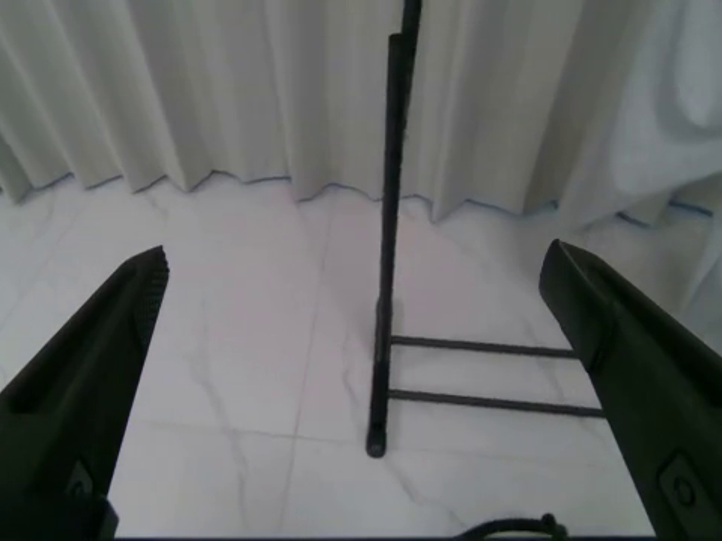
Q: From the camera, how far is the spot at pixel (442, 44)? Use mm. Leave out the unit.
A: 1199
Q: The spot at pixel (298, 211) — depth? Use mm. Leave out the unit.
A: 1537
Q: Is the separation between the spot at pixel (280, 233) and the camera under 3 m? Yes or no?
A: Yes
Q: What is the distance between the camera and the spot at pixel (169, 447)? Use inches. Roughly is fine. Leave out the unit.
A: 40
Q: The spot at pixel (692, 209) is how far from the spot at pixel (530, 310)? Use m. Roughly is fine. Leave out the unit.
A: 0.70
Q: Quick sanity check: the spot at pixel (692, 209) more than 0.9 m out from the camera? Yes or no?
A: Yes
